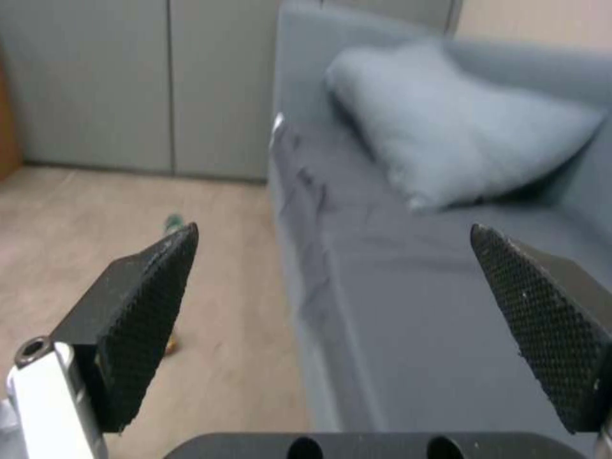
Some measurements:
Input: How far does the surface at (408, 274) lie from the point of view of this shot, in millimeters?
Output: 461
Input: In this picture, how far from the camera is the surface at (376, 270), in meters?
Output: 0.456
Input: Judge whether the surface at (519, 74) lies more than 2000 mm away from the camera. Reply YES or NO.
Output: NO.
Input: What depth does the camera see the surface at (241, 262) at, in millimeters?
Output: 1048
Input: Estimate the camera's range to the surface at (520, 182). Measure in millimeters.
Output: 735
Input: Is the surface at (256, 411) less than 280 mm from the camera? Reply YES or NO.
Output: NO.
